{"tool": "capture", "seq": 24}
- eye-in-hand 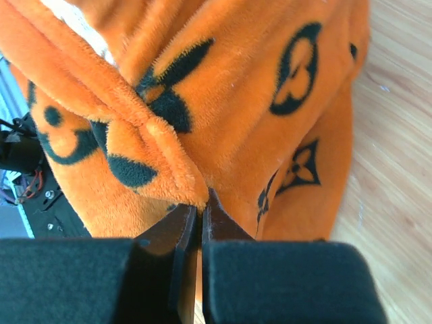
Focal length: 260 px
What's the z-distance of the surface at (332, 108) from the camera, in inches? About 11.3 inches
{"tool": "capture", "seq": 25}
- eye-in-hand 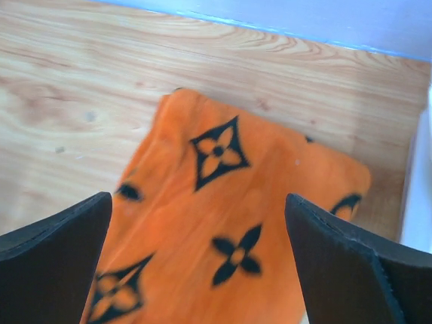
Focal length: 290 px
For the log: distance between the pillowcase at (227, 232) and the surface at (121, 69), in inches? About 9.5 inches
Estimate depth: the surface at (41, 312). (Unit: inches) About 3.4 inches
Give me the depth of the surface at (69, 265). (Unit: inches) About 4.1 inches
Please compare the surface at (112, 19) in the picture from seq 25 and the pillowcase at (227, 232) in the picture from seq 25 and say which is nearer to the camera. The pillowcase at (227, 232) in the picture from seq 25
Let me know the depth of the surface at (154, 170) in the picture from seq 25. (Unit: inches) About 10.3 inches
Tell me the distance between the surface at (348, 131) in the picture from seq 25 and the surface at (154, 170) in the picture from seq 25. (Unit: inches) About 8.1 inches
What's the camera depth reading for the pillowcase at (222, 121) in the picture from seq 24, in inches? About 5.7 inches
